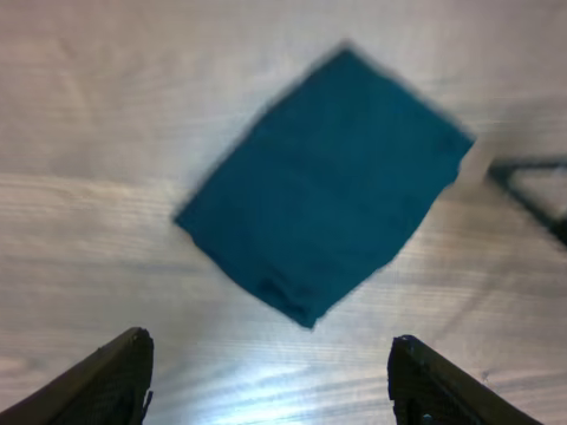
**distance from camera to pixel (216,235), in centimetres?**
Relative to the camera, pixel (216,235) sits at a depth of 35.3 centimetres.

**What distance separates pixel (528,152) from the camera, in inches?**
Pixel (528,152) appears at a camera distance of 15.4 inches.

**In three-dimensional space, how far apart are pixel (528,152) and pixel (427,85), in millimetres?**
The estimated distance from pixel (427,85) to pixel (528,152) is 125 millimetres.

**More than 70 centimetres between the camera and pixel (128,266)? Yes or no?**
No

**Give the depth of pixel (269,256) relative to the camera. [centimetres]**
From the viewpoint of this photo, pixel (269,256) is 35.6 centimetres away.

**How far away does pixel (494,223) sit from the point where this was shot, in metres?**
From the viewpoint of this photo, pixel (494,223) is 0.386 metres away.

